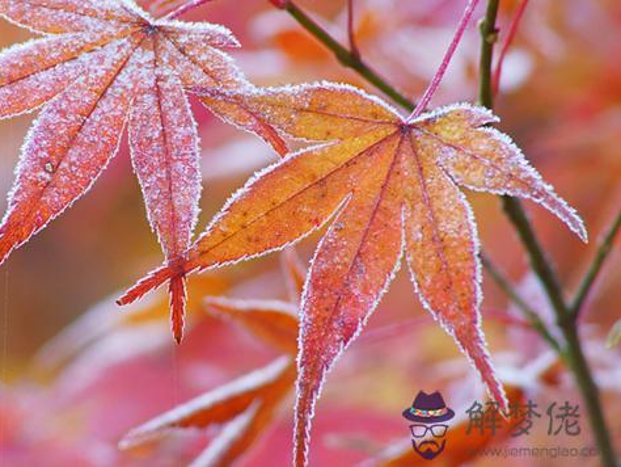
Could you estimate how far the thin twig near (519,302) is from the camera? 8.2 inches.
